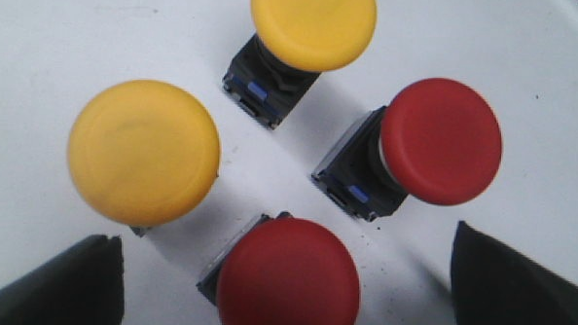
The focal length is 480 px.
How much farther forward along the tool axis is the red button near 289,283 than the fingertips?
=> 8 millimetres
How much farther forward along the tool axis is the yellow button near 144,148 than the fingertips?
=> 19 millimetres
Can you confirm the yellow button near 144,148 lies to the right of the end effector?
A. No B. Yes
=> A
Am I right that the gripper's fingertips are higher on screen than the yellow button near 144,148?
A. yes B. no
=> B
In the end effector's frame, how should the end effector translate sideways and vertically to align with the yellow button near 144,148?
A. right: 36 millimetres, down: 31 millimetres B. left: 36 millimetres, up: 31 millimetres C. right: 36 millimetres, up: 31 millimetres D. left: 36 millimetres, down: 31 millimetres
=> B
